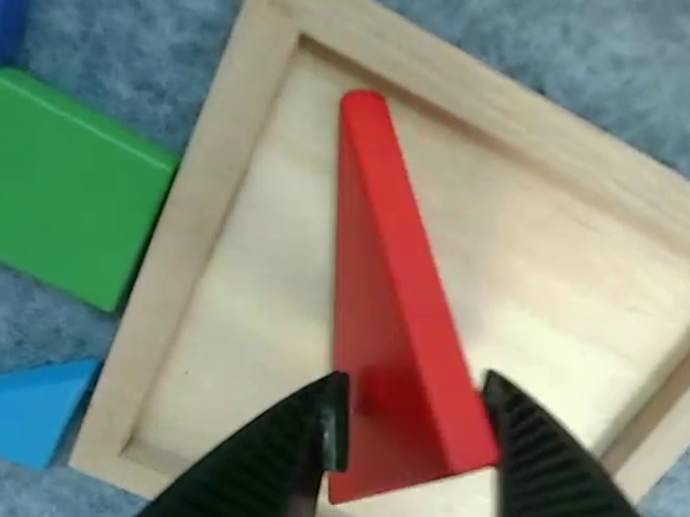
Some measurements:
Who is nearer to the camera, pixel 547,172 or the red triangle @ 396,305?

red triangle @ 396,305

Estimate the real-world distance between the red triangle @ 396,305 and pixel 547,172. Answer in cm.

4.6

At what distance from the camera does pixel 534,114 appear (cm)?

10.7

